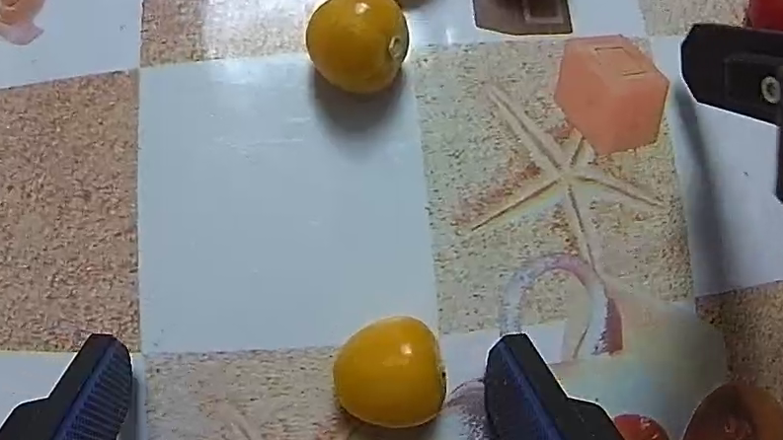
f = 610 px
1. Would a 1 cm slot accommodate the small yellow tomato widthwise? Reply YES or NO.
NO
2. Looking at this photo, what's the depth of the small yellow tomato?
10.6 cm
